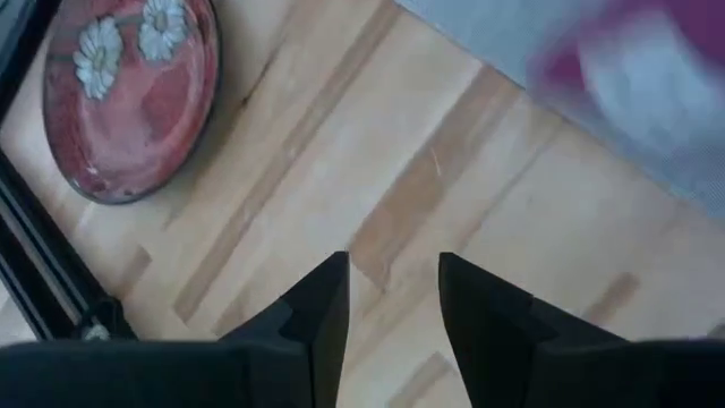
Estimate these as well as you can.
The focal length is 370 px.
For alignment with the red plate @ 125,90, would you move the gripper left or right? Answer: left
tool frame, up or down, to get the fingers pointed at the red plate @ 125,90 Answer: up
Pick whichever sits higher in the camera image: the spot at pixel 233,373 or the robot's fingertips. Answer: the robot's fingertips
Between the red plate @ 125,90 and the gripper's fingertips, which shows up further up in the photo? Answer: the red plate @ 125,90
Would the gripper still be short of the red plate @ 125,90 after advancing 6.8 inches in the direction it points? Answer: yep
